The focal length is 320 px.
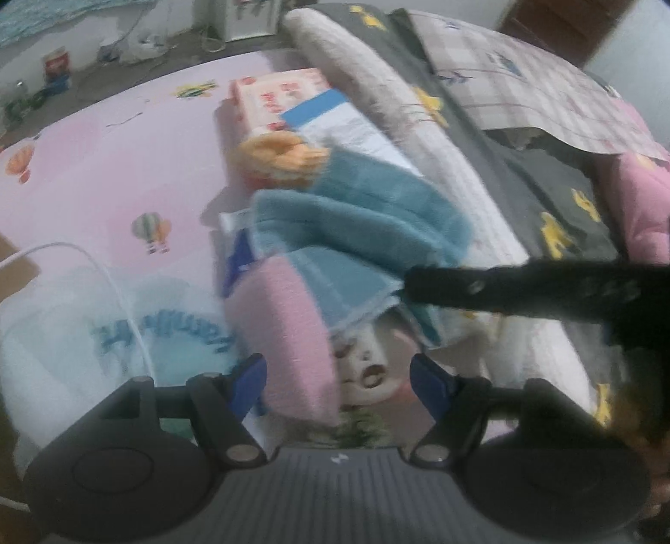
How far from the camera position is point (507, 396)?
0.083m

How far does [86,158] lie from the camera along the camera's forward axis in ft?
0.960

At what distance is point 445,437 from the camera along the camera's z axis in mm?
65

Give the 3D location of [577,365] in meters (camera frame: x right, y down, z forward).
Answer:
(0.255, 0.094, 0.256)

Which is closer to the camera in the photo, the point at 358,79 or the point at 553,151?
the point at 358,79

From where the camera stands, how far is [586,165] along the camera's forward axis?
1.509 ft

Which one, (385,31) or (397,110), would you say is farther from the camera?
(385,31)

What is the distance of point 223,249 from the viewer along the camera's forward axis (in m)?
0.286

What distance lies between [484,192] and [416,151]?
3.09 inches

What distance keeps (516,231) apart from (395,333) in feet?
0.618

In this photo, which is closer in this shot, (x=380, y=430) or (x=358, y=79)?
(x=380, y=430)

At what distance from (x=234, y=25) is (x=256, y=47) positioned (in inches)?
6.35

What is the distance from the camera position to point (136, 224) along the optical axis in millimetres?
277

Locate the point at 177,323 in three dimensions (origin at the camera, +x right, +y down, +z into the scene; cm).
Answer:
(-10.2, 3.2, 18.8)

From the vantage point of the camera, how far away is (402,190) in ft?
0.788

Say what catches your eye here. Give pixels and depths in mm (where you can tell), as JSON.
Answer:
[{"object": "pink cloth", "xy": [283, 334]}, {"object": "white plastic pack", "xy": [119, 326], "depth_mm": 165}, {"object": "rolled white quilt", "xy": [442, 133], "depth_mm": 303}, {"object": "blue towel", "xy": [357, 224]}, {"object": "pink bedsheet", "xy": [98, 184], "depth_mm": 284}]

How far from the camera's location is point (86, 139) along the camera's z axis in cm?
30.3

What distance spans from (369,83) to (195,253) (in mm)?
254
